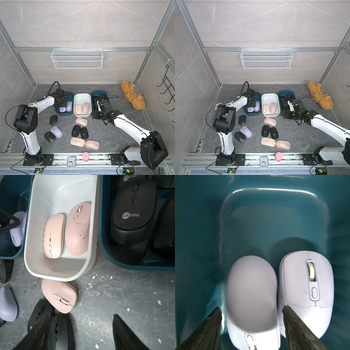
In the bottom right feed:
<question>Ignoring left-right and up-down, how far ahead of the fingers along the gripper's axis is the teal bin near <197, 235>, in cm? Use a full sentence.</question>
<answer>Measured along the approach axis, the fingertips are short of the teal bin near <197, 235> by 2.5 centimetres.</answer>
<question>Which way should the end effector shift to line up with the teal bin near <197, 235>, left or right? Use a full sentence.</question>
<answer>To reach the teal bin near <197, 235>, the hand has to go left.</answer>
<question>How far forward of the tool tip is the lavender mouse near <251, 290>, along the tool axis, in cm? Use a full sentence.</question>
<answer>The axial distance from the jaws to the lavender mouse near <251, 290> is 1.1 centimetres.</answer>
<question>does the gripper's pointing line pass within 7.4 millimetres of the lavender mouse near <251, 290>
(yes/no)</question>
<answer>no</answer>
